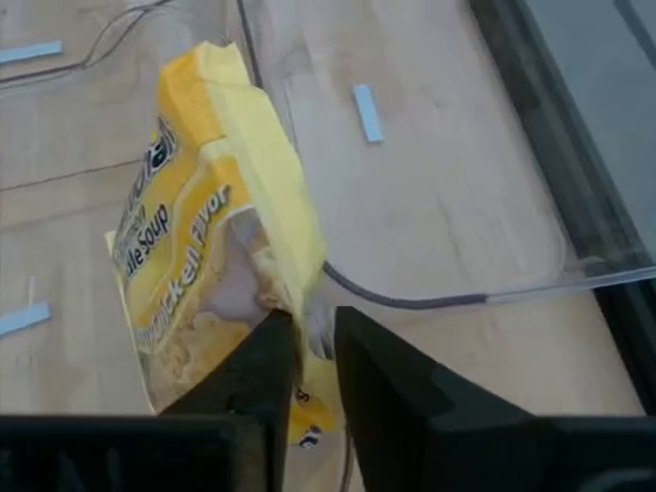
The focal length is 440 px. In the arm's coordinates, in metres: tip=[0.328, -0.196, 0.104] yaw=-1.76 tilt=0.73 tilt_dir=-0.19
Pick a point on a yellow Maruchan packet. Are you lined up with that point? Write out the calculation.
Yellow Maruchan packet: at (216, 241)
Going straight down, the gripper lands at: (311, 324)
Offset right in the picture ≈ -0.023 m
Offset up in the picture ≈ 0.020 m
Picture right, in the arm's axes = (cos(yaw), sin(yaw)) = (cos(-1.76), sin(-1.76)) = (-0.188, -0.982)
Picture up, in the arm's axes = (-sin(yaw), cos(yaw)) = (0.982, -0.188)
Move = offset right · picture right + offset up · picture up = -0.023 · (-0.188, -0.982) + 0.020 · (0.982, -0.188) = (0.024, 0.019) m
Goal = tip + move = (0.328, -0.196) + (0.024, 0.019) = (0.352, -0.177) m
Distance to move = √(0.024² + 0.019²) = 0.031 m
Lined up (within 0.02 m)? 0.031 ≥ 0.02, so no
